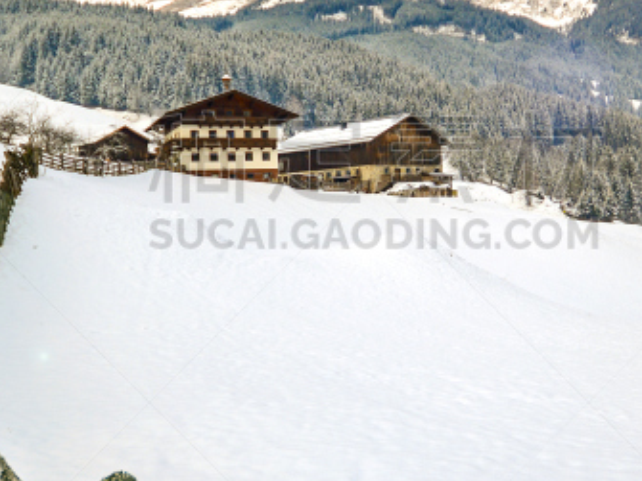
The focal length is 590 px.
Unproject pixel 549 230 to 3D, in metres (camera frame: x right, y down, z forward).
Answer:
(14.63, -0.91, 36.08)

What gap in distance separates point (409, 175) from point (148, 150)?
90.0ft

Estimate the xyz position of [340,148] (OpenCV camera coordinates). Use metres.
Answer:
(2.35, -10.06, 60.06)

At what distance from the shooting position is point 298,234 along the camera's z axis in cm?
2444

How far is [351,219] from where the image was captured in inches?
1185

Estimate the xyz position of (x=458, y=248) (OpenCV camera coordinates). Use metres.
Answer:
(7.27, 0.12, 29.81)

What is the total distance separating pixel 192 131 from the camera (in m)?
50.8

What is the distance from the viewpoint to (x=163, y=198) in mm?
30121

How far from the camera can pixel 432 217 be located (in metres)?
35.5

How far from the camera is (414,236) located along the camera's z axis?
26326 mm

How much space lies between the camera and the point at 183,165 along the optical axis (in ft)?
168

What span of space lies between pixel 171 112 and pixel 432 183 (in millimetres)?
25991

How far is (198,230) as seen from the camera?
2268 cm

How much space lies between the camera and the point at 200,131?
167 ft
